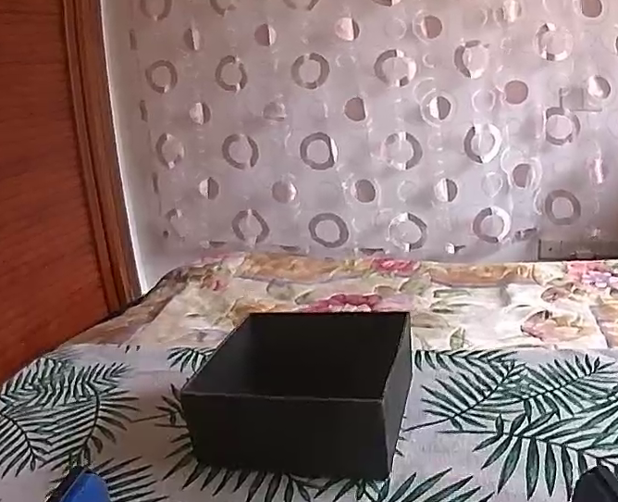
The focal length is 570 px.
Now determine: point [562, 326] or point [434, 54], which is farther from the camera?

Point [434, 54].

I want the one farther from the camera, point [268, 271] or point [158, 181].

Point [158, 181].

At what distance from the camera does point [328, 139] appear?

2.21 meters.

